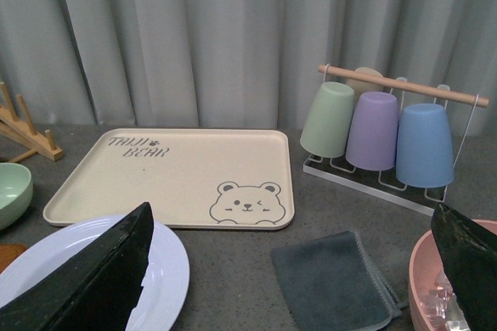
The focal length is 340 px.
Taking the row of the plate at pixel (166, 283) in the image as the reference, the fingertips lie above it.
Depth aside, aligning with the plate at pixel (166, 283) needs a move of 4.5 inches left and 10.7 inches down.
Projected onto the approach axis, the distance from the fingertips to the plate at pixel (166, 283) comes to 6.8 inches.
